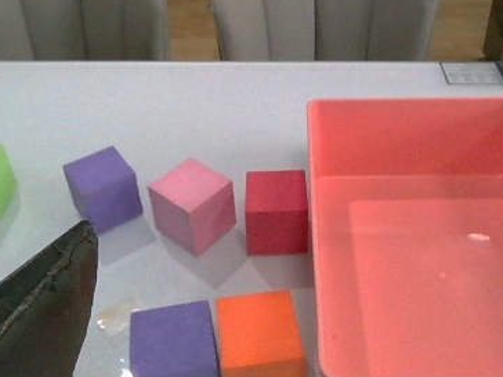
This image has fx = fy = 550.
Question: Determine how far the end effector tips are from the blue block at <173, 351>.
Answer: Approx. 0.338 metres.

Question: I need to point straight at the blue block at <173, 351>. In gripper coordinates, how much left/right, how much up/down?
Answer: Left 0.085 metres; down 0.271 metres.

